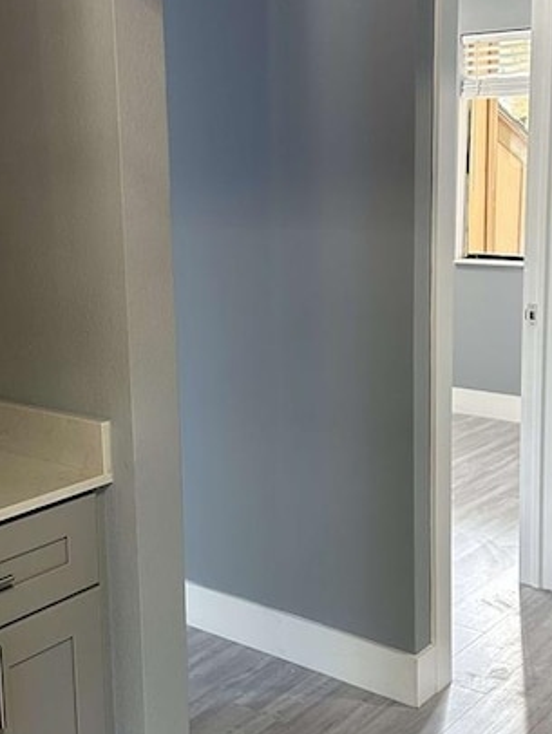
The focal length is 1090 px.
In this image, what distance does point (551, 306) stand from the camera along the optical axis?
3677 mm

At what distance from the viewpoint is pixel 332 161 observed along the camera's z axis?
3.02 metres

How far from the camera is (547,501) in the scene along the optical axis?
3811 mm

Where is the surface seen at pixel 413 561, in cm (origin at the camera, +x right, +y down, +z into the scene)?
(38, 54, 306)

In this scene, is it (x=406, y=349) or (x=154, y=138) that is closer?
(x=154, y=138)

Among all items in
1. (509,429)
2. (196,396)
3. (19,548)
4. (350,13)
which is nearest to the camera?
(19,548)

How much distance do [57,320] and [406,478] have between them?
1178 millimetres

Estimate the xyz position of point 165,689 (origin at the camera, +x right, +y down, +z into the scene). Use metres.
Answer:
(-0.24, 0.69, 2.35)

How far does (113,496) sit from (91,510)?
0.17ft

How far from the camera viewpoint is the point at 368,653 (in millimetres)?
3207

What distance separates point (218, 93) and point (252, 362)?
2.65 ft

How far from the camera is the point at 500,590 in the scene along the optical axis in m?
3.94

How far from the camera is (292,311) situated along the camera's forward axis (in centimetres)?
319

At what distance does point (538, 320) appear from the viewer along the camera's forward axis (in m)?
3.71

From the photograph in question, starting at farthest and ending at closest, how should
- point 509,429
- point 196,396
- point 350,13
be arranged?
point 509,429 > point 196,396 > point 350,13

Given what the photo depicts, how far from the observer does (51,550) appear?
2.15 m

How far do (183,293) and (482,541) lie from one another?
1.75 m

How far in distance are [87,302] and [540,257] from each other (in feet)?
6.38

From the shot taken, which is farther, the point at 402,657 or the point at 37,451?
the point at 402,657

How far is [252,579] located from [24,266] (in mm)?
1495

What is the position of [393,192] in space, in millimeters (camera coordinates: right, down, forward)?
(313, -465, 2910)

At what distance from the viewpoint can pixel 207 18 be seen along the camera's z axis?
3.18 meters
